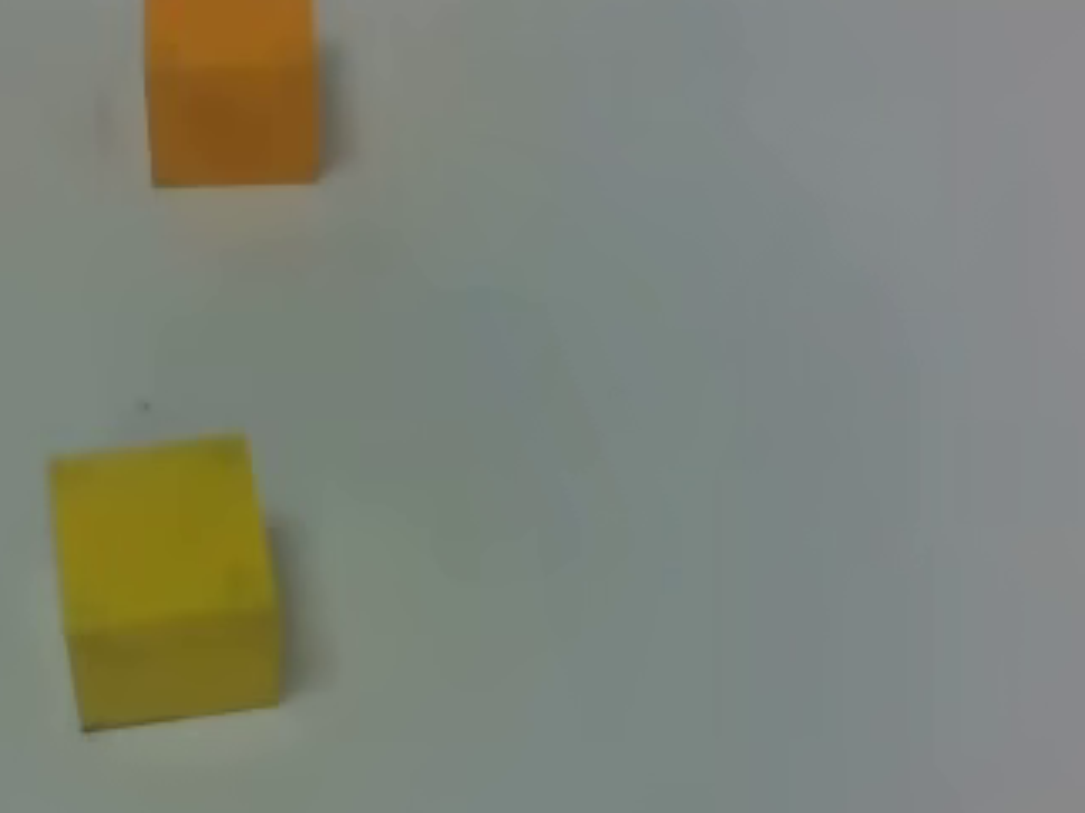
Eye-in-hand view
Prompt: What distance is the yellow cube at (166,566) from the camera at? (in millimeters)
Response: 383

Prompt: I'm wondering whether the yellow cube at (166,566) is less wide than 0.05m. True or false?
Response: True.

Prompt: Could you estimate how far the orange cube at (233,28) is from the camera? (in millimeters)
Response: 474

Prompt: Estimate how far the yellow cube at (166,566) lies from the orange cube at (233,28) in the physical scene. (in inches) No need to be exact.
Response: 6

